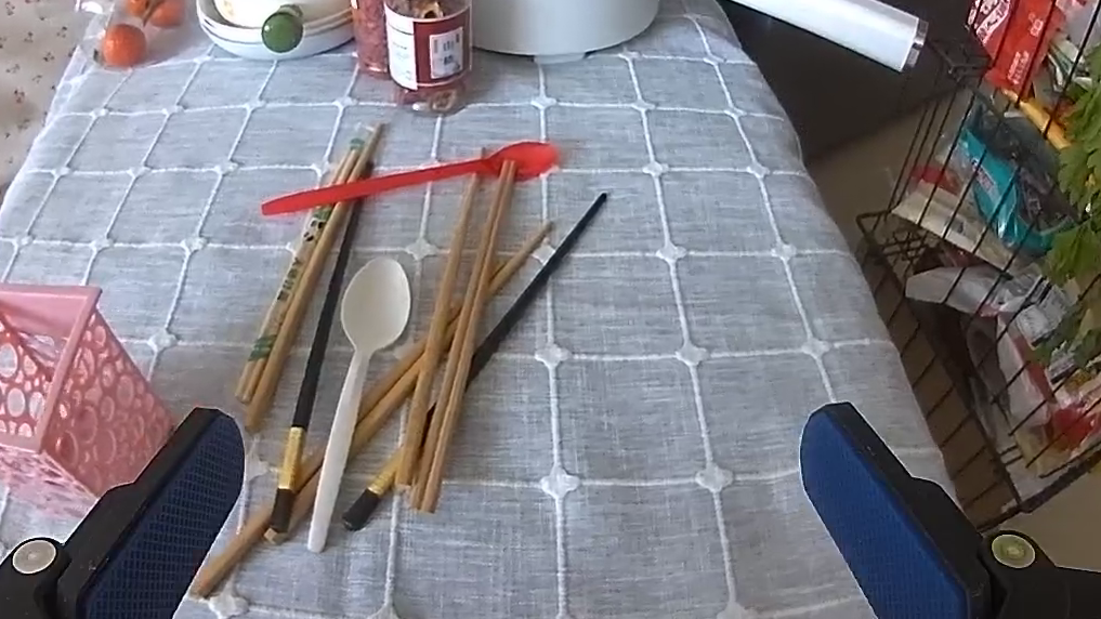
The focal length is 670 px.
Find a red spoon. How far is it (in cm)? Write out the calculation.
Position in the image: (531, 159)
Opposite edges: (262, 213), (557, 154)
Apparent span = √((557 - 262)² + (213 - 154)²) = 301 px
True span ≈ 19.0 cm
Distance = focal length · true span / apparent span = 670 · 19.0 / 301 = 42.3 cm
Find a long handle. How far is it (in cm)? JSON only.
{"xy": [344, 423], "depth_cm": 28.8}
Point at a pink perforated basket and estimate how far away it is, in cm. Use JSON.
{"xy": [37, 340], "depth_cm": 24.2}
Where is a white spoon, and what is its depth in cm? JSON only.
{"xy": [374, 306], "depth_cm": 34.6}
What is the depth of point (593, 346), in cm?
33.4
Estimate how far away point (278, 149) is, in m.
0.43
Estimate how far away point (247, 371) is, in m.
0.31
